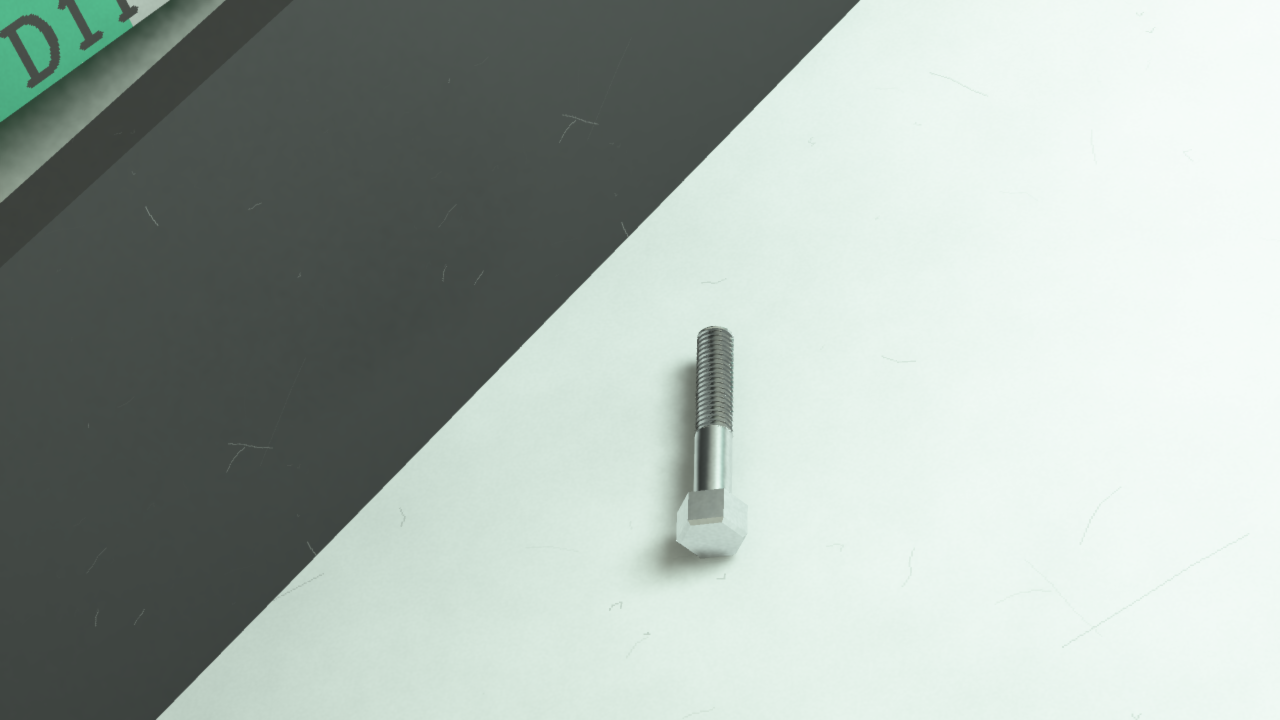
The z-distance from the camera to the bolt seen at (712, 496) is 62 cm.
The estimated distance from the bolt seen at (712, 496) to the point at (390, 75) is 10 cm.
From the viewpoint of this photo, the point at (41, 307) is 56 cm away.
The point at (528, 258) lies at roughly 66 cm from the camera.
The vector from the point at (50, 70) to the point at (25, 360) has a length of 8 cm.
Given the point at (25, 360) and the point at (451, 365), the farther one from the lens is the point at (451, 365).
